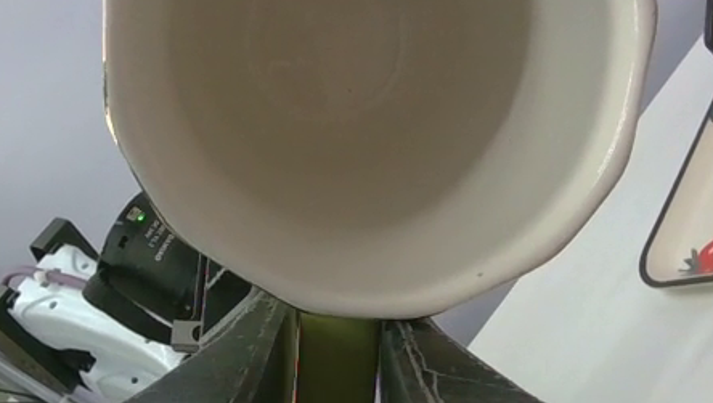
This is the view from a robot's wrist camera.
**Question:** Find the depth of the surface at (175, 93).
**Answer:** About 11.0 cm.

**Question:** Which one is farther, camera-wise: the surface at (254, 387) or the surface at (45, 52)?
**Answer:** The surface at (45, 52).

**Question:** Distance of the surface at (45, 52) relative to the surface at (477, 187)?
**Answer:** About 77.1 cm.

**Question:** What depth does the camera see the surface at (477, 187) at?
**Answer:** About 11.7 cm.

